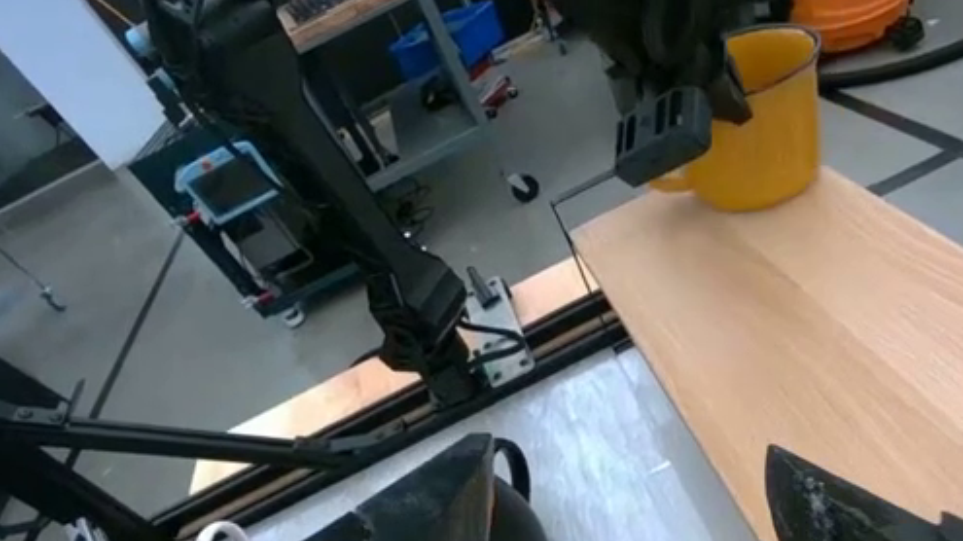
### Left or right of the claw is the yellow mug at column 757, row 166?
right

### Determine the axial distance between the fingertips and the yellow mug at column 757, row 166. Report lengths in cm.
36.6

